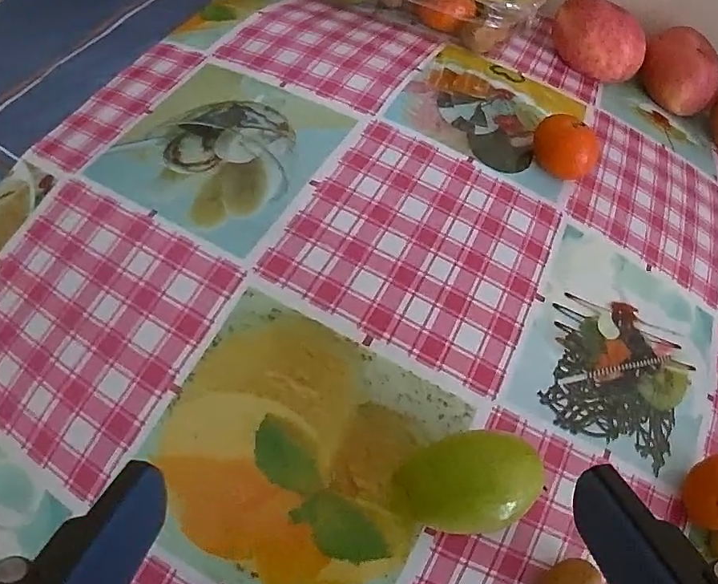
Operator: Give the depth of the point at (135, 329) relative to the camera. Report lengths in cm.
Robot: 19.7 centimetres.
Operator: Depth to the point at (284, 311), please. Report lengths in cm.
Robot: 21.0 centimetres.
Operator: How big is the depth gap between the point at (384, 236) and the point at (187, 444)? Report lengths in cm.
Robot: 5.8 centimetres.
Operator: distance from the point at (595, 414) to the point at (135, 329)? Report lengths in cm.
Robot: 21.1 centimetres.
Operator: Depth estimate for the point at (595, 414), please. Report lengths in cm.
Robot: 20.4 centimetres.
Operator: Tell me if the point at (560, 383) is farther away than the point at (672, 110).
Robot: No.
Operator: Distance of the point at (384, 236) relative to the point at (187, 444)? Report lengths in cm.
Robot: 13.1 centimetres.
